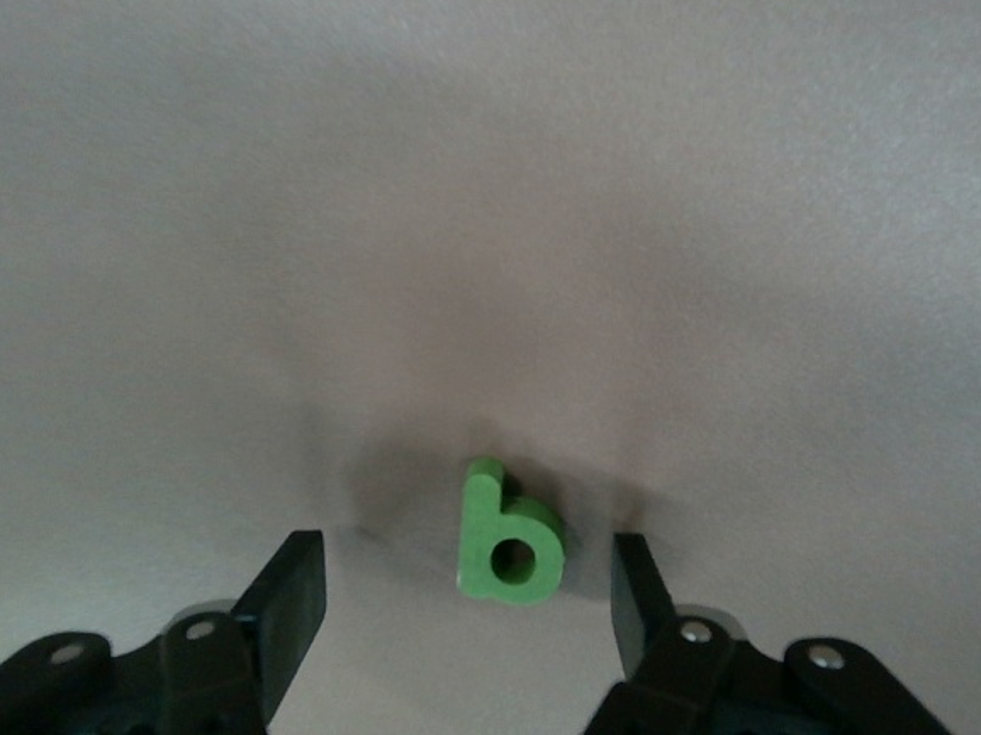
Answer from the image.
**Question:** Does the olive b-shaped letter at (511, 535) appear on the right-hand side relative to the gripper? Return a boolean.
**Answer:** True

